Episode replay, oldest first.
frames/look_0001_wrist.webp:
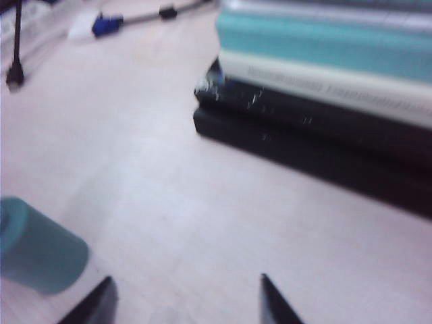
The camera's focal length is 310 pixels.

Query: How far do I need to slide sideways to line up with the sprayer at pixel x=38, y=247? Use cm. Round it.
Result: 11 left
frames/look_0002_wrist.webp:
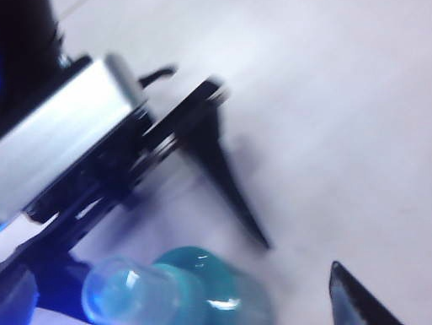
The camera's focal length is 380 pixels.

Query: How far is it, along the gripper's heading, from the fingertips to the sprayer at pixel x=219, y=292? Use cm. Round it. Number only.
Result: 3
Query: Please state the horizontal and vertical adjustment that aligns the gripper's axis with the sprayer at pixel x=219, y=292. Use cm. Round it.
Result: 1 right, then 6 down
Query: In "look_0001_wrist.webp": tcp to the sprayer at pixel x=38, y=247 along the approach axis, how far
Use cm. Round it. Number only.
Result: 7
